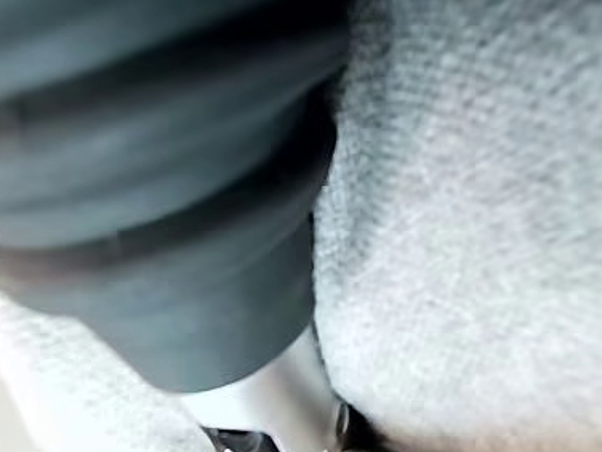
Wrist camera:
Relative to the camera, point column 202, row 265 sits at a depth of 6.7cm.
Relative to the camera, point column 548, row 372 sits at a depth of 6.9cm.
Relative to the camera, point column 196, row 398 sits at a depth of 8.4cm.
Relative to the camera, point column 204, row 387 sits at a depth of 8.2cm.
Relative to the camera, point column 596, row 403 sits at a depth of 6.5cm.
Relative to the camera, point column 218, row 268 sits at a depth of 6.9cm.
